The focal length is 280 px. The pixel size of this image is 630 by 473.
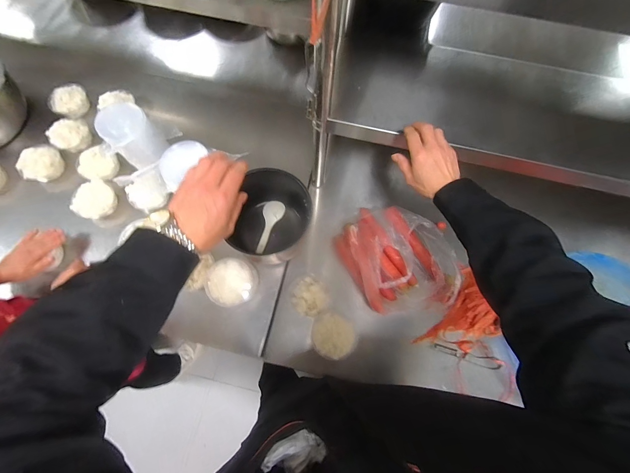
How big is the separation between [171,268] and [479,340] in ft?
2.415

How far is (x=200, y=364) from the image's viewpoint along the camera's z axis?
4.441 ft

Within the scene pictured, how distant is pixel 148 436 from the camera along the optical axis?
3.803 feet

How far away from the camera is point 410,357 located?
72.1 centimetres

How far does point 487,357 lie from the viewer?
69.9 cm

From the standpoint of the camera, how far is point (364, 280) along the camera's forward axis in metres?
0.679

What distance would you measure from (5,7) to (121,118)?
1424 mm

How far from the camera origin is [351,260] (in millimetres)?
731

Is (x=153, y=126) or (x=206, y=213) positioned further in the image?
(x=153, y=126)

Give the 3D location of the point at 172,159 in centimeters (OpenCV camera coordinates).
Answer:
(-31.8, -17.2, 62.6)

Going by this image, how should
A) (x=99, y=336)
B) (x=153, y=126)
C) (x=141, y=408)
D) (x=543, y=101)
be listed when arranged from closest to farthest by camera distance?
(x=99, y=336) < (x=543, y=101) < (x=153, y=126) < (x=141, y=408)

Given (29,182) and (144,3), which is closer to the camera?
(29,182)

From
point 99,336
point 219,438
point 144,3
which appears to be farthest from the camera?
point 219,438

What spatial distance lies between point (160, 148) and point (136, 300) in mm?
643

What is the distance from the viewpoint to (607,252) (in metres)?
0.886

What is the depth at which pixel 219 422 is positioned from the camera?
1319mm

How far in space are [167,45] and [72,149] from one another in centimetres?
55.9

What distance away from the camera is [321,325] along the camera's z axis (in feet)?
2.242

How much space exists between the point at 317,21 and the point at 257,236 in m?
0.509

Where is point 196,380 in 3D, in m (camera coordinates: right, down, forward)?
(-0.562, 0.685, 1.334)

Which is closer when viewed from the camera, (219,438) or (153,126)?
(153,126)

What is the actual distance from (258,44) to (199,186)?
100.9 cm

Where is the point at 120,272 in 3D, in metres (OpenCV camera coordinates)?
(-0.198, 0.037, 0.285)
